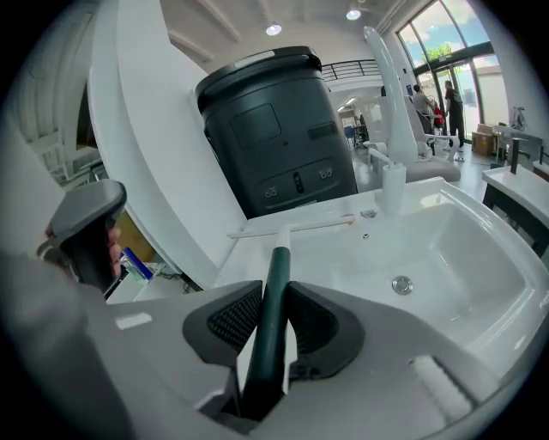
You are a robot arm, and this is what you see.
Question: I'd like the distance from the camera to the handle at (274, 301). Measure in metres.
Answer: 0.094 metres

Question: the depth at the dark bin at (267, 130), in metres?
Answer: 0.390 metres

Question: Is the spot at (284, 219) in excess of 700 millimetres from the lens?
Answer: No

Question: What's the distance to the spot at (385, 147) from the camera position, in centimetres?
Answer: 47.7 centimetres

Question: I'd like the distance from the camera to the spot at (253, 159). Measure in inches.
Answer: 17.3 inches

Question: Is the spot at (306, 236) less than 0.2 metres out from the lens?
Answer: No

